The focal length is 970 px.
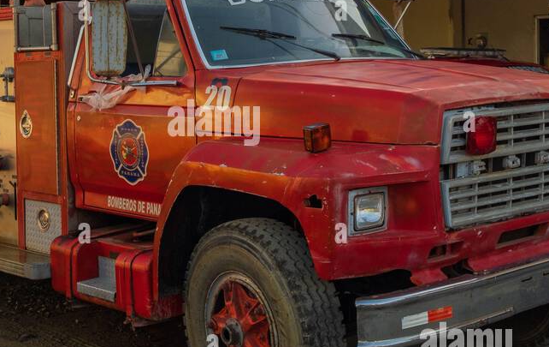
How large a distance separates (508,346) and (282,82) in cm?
228

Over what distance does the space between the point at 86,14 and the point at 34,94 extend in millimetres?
722

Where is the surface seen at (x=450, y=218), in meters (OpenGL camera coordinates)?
(0.78, -0.20, -4.42)

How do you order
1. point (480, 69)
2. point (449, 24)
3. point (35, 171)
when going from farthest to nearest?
1. point (449, 24)
2. point (35, 171)
3. point (480, 69)

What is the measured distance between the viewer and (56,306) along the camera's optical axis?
24.1ft

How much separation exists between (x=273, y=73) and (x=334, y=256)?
49.7 inches

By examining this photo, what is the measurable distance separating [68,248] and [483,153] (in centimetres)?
255

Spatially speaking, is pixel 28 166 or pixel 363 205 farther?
pixel 28 166

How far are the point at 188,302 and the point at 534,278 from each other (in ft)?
5.55

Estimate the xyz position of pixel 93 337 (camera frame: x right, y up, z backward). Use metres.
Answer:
(-1.22, -1.10, -6.53)

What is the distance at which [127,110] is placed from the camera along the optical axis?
5.51 m

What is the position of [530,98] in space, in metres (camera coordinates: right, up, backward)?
(1.23, 0.36, -4.79)

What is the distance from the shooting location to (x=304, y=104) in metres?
4.66

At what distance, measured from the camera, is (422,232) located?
434 centimetres

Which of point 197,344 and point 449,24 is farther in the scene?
point 449,24

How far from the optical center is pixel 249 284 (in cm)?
453

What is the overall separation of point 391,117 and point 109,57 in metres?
1.66

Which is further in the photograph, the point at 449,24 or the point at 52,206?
the point at 449,24

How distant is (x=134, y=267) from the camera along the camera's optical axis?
5177 mm

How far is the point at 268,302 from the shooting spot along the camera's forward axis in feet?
14.6

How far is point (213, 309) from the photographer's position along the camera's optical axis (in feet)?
15.8

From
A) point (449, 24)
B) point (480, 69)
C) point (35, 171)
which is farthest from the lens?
point (449, 24)

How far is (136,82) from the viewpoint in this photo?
5375mm
